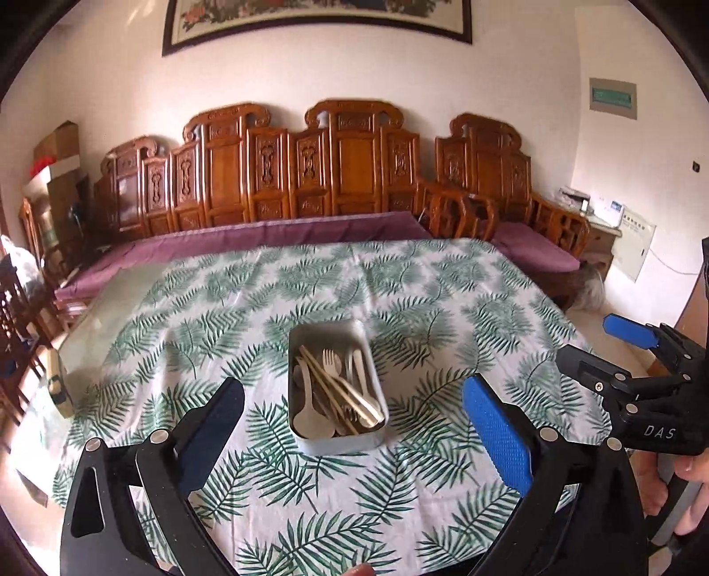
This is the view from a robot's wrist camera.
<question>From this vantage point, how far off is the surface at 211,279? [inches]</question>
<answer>26.2 inches</answer>
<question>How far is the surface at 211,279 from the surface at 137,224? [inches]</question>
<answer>46.7 inches</answer>
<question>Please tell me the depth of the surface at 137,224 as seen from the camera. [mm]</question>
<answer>1242 millimetres</answer>
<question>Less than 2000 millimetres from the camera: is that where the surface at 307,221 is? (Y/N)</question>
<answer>Y</answer>
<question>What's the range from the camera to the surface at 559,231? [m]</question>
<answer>1.208 metres</answer>
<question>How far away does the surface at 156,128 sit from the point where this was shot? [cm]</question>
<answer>104.3 centimetres</answer>
